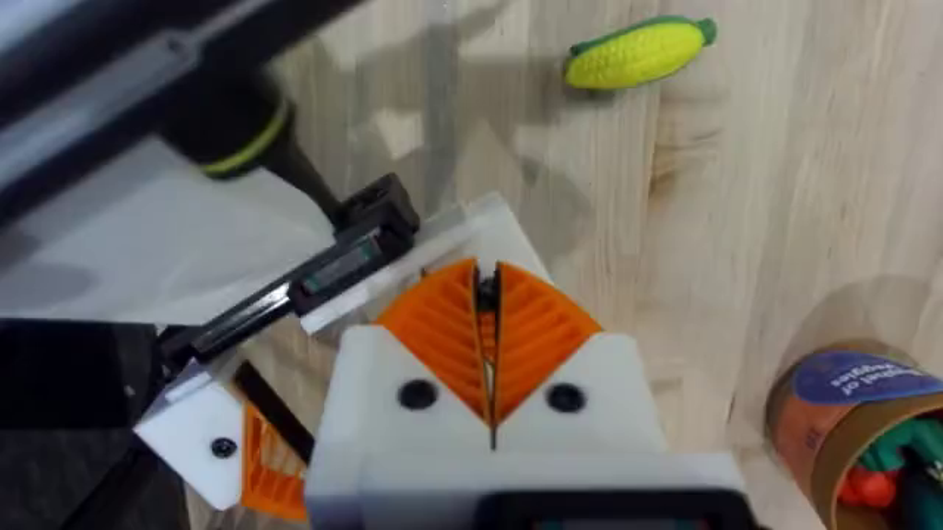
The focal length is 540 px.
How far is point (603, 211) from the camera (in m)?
0.384
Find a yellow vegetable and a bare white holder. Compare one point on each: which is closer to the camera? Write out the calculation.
Yellow vegetable: at (641, 52), depth ≈ 32.1 cm
Bare white holder: at (442, 243), depth ≈ 18.9 cm
Depths: 18.9 < 32.1
Closer: bare white holder
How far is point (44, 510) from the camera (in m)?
1.632
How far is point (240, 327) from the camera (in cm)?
19.0
